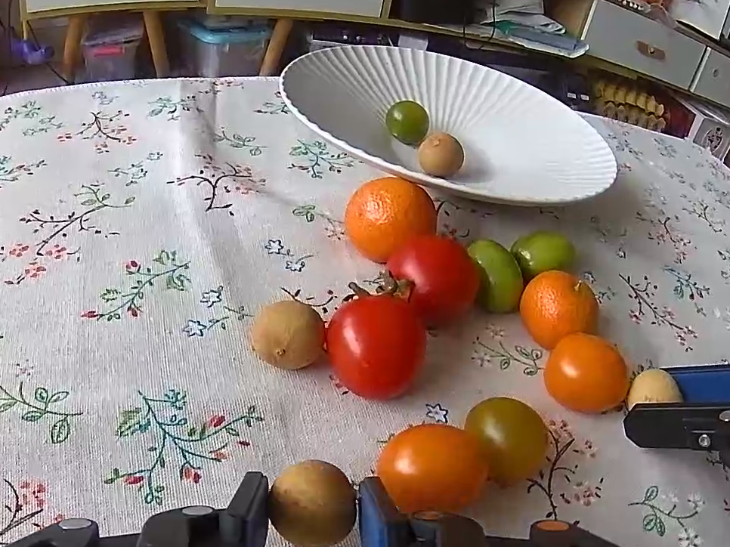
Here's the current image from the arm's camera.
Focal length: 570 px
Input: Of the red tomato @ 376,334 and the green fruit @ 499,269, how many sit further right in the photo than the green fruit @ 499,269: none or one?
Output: None
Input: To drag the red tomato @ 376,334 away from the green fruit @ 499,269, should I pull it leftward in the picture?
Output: Yes
